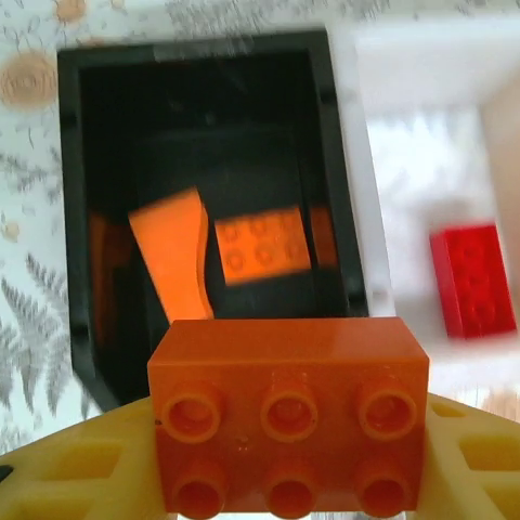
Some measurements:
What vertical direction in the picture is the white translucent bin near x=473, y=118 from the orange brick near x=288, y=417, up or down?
up
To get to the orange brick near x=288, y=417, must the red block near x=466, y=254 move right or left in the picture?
left
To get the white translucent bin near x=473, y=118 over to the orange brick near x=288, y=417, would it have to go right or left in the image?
left
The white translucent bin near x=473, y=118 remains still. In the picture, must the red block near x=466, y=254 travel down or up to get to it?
up
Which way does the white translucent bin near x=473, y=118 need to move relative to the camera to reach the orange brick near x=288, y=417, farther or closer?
closer
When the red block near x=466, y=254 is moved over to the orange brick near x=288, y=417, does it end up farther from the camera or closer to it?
closer
